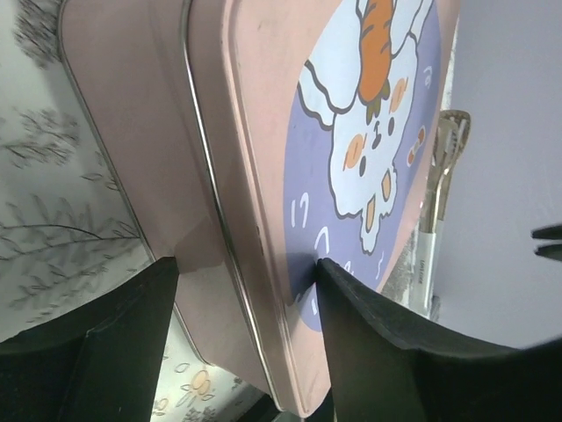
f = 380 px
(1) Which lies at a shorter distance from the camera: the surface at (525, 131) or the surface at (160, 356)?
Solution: The surface at (160, 356)
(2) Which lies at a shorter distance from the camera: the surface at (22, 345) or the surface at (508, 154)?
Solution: The surface at (22, 345)
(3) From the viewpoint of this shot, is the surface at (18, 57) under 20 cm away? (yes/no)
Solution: Yes
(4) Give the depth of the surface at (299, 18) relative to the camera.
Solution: 10.2 cm
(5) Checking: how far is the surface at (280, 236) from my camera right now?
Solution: 11.5 cm
